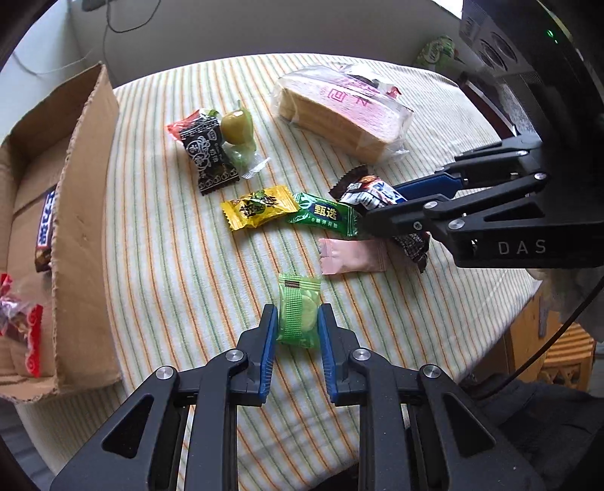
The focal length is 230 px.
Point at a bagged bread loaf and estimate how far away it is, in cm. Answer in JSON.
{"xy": [340, 113], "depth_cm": 15.2}
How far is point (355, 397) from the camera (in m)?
0.065
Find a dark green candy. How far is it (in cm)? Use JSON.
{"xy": [327, 215], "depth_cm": 15.5}
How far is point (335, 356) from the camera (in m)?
0.079
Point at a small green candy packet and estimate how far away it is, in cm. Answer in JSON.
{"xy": [298, 298], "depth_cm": 11.8}
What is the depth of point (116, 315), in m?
0.114
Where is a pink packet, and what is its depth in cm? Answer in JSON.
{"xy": [351, 255], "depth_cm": 15.7}
